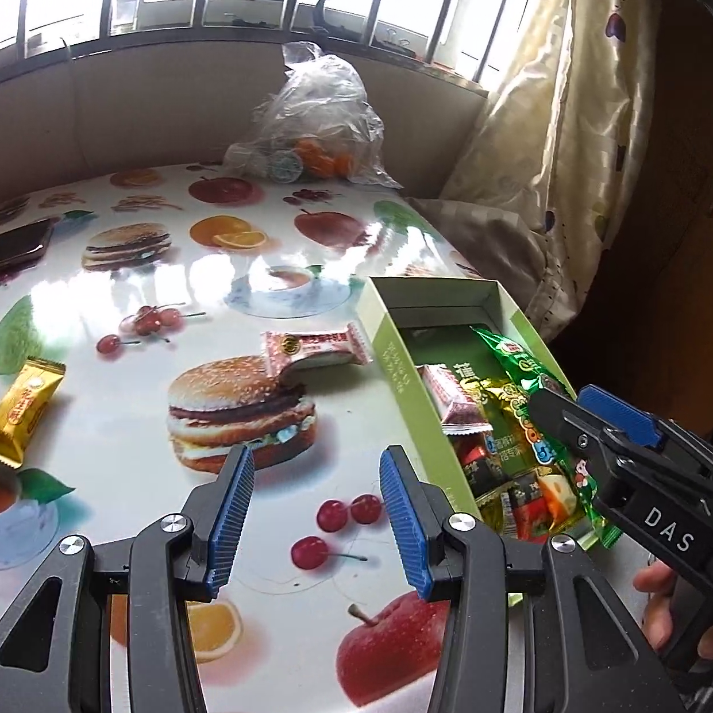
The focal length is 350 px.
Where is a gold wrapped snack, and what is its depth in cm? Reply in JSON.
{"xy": [22, 408], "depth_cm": 16.3}
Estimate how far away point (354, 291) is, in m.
0.309
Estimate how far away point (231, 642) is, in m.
0.133
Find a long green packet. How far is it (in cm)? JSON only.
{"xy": [516, 365], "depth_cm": 24.1}
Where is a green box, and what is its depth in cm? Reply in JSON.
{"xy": [392, 353], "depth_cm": 23.6}
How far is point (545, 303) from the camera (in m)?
0.564
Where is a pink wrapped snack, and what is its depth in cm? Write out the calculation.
Location: (312, 350)
Edge pixels: (263, 356), (367, 342)
Span in the image = sqrt((367 - 263)**2 + (356 - 342)**2) = 105 px
Physical span ~ 7.6 cm
Depth = focal length * physical span / span in the image = 350 * 7.6 / 105 = 25.3 cm
